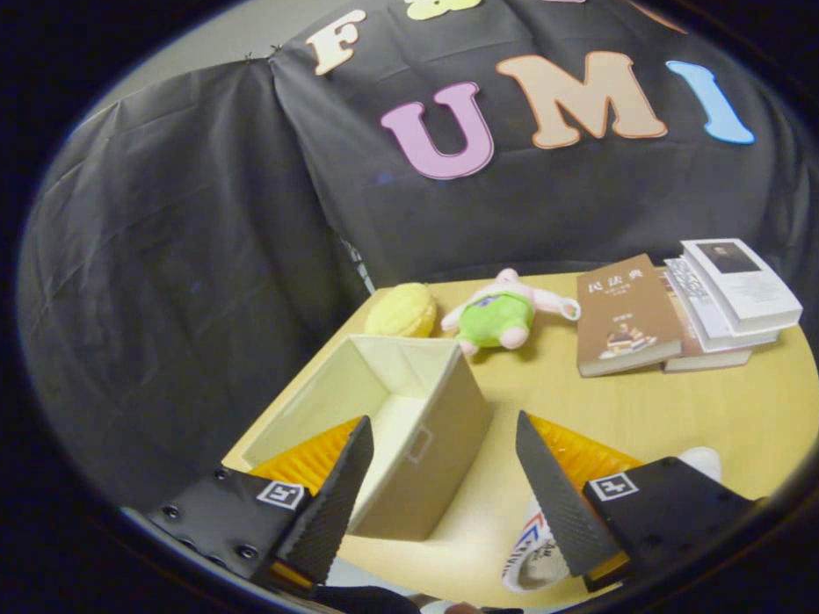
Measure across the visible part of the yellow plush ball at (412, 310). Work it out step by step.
Actual span ≈ 14.4 cm
Edge pixels: (372, 310), (436, 310)
Apparent span = 436 − 372 = 64 px
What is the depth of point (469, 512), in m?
0.274
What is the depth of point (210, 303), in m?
0.601
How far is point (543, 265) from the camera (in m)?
0.808
